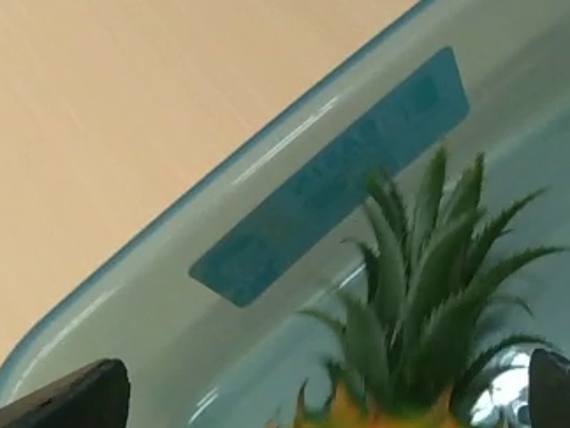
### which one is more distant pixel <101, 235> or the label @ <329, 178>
pixel <101, 235>

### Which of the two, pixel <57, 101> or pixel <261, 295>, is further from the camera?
pixel <57, 101>

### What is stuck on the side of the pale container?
A blue label

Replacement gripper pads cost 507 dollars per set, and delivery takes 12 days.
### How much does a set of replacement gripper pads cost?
A set of replacement gripper pads costs 507 dollars.

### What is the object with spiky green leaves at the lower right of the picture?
A pineapple

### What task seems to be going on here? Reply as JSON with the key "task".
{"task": "using a gripper to pick up or place an item in a container"}

